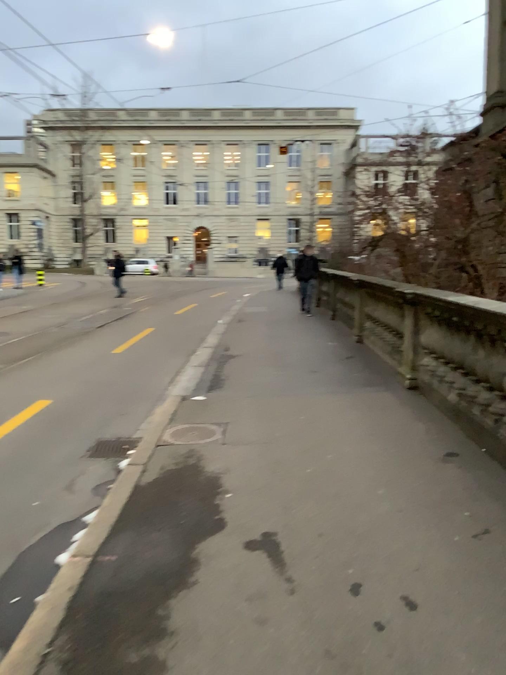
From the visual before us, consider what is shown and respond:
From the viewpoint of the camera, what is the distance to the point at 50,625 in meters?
2.32

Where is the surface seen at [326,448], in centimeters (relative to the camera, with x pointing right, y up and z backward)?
(57, -90, -426)

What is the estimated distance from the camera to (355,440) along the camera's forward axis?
14.5 feet

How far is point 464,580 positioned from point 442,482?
3.60ft

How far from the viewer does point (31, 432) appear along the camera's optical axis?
4918mm

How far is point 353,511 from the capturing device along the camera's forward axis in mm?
3234

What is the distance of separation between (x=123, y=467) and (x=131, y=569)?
143cm

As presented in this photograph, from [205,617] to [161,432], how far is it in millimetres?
2537

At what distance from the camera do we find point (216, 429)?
475 cm

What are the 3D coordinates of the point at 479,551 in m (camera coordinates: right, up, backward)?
(1.13, -1.09, -2.76)

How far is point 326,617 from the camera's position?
2311 mm

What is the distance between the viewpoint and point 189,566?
2.71m

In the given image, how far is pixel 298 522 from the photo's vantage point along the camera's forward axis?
10.3 ft

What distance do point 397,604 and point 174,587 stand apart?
3.25ft

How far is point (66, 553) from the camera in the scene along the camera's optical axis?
295 centimetres

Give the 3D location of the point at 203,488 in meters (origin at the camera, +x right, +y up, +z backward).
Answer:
(-0.32, -1.02, -3.62)
